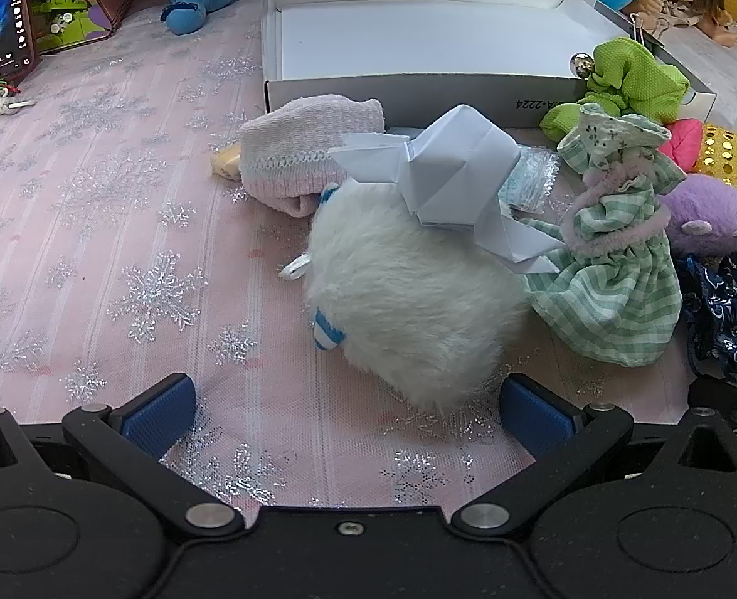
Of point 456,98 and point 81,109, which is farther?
point 81,109

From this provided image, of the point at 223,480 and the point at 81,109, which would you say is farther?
the point at 81,109

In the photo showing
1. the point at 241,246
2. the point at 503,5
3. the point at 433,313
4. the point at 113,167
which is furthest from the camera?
the point at 503,5

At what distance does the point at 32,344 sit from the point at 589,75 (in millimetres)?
294

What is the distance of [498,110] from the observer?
229 millimetres

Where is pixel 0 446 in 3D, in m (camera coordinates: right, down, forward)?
(-0.074, 0.032, 0.070)

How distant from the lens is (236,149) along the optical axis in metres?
0.206

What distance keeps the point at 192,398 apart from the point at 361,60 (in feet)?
0.792

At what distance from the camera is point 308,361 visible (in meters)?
0.158

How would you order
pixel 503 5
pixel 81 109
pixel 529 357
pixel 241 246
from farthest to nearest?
pixel 503 5, pixel 81 109, pixel 241 246, pixel 529 357

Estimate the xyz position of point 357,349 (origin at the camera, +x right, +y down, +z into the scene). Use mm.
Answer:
(-3, 15, 141)

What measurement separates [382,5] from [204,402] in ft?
1.181

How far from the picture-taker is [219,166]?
0.205m

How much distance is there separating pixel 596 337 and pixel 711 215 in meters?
0.081

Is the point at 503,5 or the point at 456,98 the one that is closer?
the point at 456,98

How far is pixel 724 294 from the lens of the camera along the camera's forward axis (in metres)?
0.145

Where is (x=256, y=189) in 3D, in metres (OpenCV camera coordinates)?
(-0.043, -0.042, 0.173)

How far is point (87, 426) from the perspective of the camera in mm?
80

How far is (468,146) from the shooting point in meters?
0.128

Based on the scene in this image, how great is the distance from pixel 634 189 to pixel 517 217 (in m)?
0.044

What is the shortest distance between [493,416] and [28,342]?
180 millimetres

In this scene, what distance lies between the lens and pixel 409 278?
0.132m

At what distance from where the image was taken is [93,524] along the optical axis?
5.2cm
